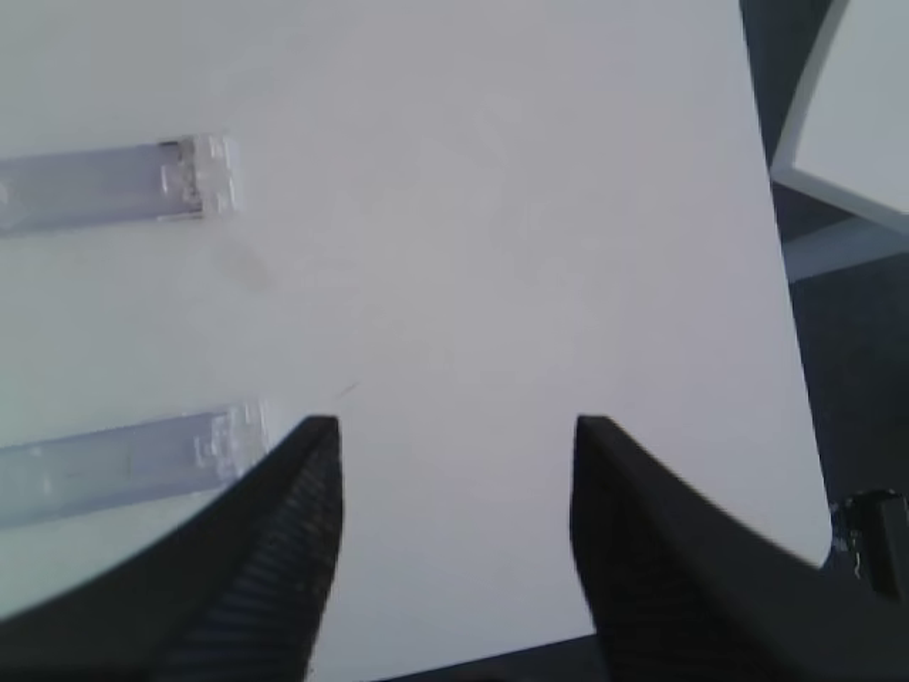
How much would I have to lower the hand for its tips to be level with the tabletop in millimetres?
212

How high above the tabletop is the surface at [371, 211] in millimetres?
0

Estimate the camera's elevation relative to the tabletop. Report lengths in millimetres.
334

